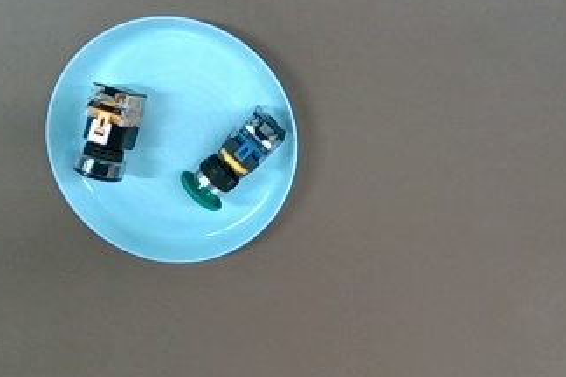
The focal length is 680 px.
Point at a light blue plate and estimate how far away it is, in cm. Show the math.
Position in the image: (205, 79)
Endpoints: (48, 139), (297, 139)
Size in the image = 297 − 48 = 249 px
True size ≈ 18.5 cm
Depth = focal length × true size ÷ size in the image = 680 × 18.5 ÷ 249 = 50.5 cm
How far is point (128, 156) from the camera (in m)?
0.52
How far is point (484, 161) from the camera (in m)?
0.51
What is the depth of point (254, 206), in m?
0.52
